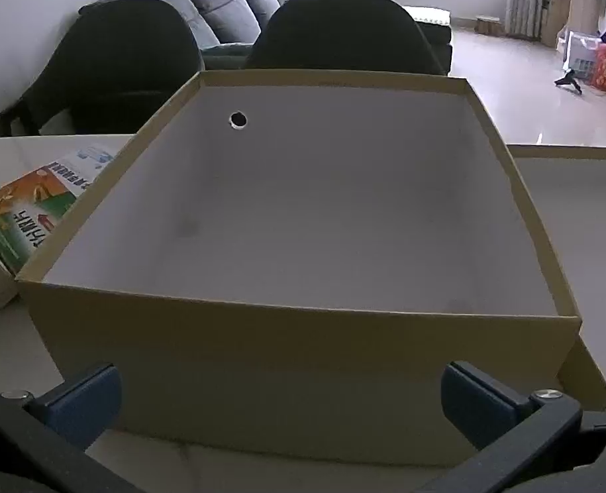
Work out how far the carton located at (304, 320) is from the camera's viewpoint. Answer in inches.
7.3 inches
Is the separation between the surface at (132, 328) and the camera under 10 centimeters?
no
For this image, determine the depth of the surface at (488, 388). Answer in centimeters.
10.0 centimeters
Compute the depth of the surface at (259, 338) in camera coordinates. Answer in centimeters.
19.3 centimeters
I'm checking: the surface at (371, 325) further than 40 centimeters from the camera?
no
